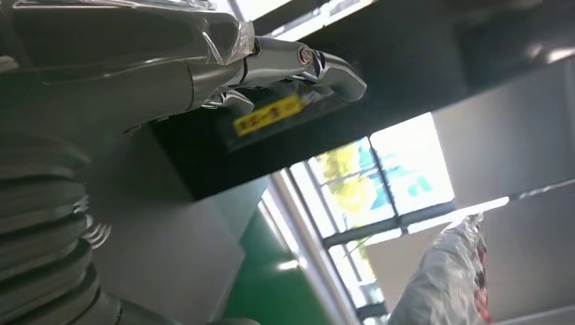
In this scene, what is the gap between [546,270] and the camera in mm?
2188

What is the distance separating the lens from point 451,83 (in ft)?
1.04

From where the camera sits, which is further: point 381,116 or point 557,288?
point 557,288

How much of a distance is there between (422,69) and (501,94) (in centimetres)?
218.1

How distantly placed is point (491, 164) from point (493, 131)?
24.4 cm

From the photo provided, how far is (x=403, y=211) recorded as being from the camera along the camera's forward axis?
2.63 metres

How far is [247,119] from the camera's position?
15.10 inches

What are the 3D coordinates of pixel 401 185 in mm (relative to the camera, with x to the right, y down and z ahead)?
(1006, 178, 2581)

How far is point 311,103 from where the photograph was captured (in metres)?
0.36

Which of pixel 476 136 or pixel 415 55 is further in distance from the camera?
pixel 476 136

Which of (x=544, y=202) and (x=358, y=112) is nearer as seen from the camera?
(x=358, y=112)

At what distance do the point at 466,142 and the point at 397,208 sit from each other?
819mm

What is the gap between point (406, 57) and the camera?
31.8 cm

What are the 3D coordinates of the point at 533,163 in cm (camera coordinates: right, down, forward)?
(174.3, -1.0, 205.8)

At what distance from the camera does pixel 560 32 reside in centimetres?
28.8

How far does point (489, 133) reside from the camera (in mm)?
2081

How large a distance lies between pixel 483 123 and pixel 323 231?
1.77 metres
